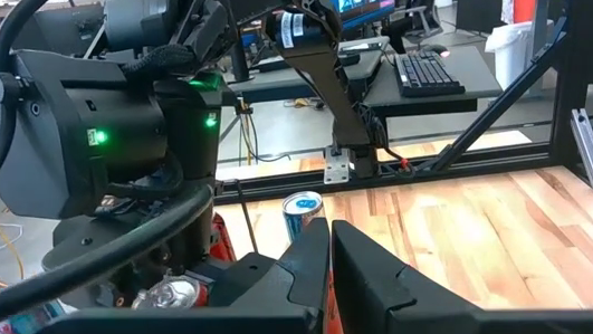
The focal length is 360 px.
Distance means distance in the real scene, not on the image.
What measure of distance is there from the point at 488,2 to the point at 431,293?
17.593 feet

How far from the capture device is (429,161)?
701 mm

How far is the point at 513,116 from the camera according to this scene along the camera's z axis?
9.505ft

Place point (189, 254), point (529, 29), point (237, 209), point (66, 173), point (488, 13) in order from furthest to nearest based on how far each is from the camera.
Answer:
point (488, 13)
point (529, 29)
point (237, 209)
point (189, 254)
point (66, 173)

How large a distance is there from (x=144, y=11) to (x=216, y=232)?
21.0 centimetres

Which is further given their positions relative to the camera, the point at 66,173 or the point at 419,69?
the point at 419,69

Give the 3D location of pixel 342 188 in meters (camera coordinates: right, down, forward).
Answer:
(0.092, 0.042, 0.723)

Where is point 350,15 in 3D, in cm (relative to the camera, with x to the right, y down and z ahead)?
(17.5, -49.5, 118.1)

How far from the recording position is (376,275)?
0.069 metres

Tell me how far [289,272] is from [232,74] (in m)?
1.198

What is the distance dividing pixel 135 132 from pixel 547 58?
65.1cm

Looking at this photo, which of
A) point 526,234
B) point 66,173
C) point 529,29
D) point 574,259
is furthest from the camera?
point 529,29

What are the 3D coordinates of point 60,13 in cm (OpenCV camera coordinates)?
(-226.9, -147.3, 346.4)

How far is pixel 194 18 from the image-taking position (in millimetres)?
218

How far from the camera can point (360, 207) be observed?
661mm

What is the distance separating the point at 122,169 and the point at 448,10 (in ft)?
19.064

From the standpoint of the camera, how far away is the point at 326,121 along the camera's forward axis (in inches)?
137.79

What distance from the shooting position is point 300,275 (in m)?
0.069

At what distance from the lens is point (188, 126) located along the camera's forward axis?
0.229 metres

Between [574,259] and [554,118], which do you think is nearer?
[574,259]

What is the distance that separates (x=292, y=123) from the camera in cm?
363.5

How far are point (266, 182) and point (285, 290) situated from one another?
0.724 m

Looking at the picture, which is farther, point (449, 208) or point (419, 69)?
point (419, 69)
